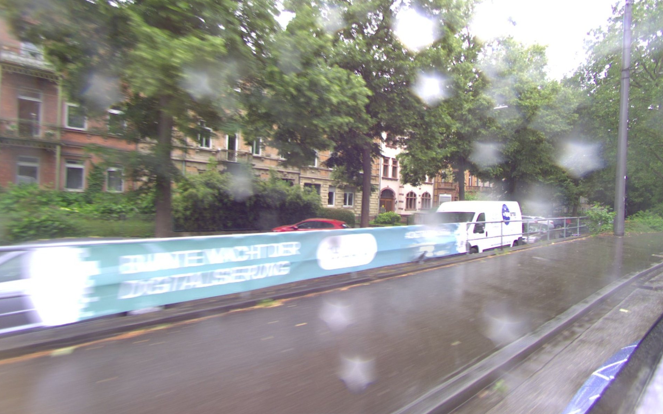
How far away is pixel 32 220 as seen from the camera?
13.9m

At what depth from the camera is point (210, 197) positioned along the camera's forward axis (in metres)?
18.4

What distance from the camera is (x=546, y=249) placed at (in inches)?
438

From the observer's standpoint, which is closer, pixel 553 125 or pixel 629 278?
pixel 629 278

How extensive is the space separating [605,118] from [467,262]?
2757 centimetres

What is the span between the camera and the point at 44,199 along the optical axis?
56.8ft

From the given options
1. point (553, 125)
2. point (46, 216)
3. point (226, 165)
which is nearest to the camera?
point (46, 216)

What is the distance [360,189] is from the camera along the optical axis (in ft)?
74.6

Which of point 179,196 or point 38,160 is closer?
point 179,196

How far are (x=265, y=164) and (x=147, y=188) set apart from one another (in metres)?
18.3

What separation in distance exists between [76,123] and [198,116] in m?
18.5

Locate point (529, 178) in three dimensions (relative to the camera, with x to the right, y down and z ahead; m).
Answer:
(16.56, -2.30, 29.22)

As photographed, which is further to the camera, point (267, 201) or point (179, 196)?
point (267, 201)

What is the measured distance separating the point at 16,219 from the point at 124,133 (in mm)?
6850

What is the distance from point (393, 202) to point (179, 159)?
83.4ft

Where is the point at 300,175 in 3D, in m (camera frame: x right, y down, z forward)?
(-2.82, -2.75, 31.69)

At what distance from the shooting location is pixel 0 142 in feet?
59.4

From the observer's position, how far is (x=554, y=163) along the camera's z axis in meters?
24.9

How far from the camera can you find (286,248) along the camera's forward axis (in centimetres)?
486

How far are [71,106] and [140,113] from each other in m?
3.04

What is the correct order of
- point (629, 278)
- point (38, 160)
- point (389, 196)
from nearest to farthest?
1. point (629, 278)
2. point (38, 160)
3. point (389, 196)

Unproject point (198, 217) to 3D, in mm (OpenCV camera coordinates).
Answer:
(-7125, 523, 18460)

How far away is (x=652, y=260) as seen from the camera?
29.7ft
